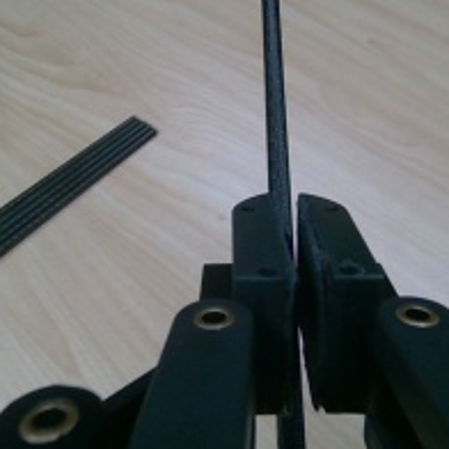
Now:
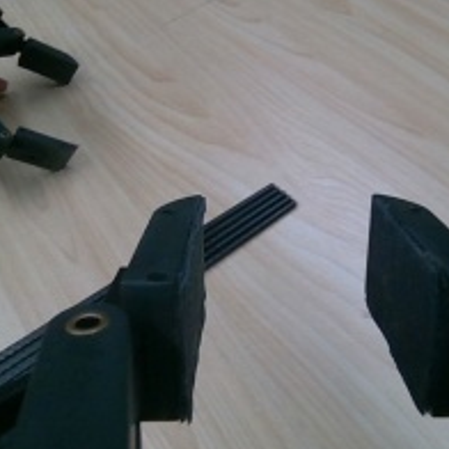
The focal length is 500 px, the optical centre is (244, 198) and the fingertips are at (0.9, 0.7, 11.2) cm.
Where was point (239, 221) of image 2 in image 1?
[103, 152]
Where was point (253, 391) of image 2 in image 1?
[119, 294]
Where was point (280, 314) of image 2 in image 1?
[143, 227]
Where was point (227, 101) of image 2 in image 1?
[92, 48]
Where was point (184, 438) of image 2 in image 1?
[55, 340]
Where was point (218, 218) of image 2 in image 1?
[83, 152]
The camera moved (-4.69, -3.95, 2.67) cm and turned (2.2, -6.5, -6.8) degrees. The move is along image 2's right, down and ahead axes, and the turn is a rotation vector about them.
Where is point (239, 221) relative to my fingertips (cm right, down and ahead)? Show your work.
Match in image 1: (103, 152)
Lens distortion: small
Without the rotation = (103, 152) rotated by (-2.2, 6.5, 6.8) degrees = (168, 160)
Shift in x = 168 - 239 = -71 px
Pixels from centre = 168 - 244 = -76 px
Depth = (focal length * move right - pixels from centre * move ahead) / shift = (500 * (-4.69) - (-76) * 2.67) / (-71) = (-2345 - (-202.92)) / (-71) = -2142.08 / (-71) = 30.2 cm
Right of the camera = (x - centre x) * depth / focal length = (239 - 244) * 30.2 / 500 = -0.3 cm
Down from the camera = (y - centre y) * depth / focal length = (221 - 198) * 30.2 / 500 = 1.4 cm
From the fingertips = (right, down, depth) - fingertips = (-0.3, 1.4, 30.2) - (0.9, 0.7, 11.2) = (-1.2, 0.7, 19.0) cm
Between the fingers? no
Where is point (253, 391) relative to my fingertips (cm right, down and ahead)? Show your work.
Match in image 1: (119, 294)
Lens distortion: small
Without the rotation = (119, 294) rotated by (-2.2, 6.5, 6.8) degrees = (166, 300)
Shift in y = 300 - 391 = -91 px
Pixels from centre = 300 - 198 = 102 px
Depth = (focal length * move down - pixels from centre * move ahead) / shift = (500 * (-3.95) - 102 * 2.67) / (-91) = (-1975 - 272.34) / (-91) = -2247.34 / (-91) = 24.7 cm
Right of the camera = (x - centre x) * depth / focal length = (253 - 244) * 24.7 / 500 = 0.4 cm
Down from the camera = (y - centre y) * depth / focal length = (391 - 198) * 24.7 / 500 = 9.5 cm
From the fingertips = (right, down, depth) - fingertips = (0.4, 9.5, 24.7) - (0.9, 0.7, 11.2) = (-0.5, 8.8, 13.5) cm
Between the fingers? no
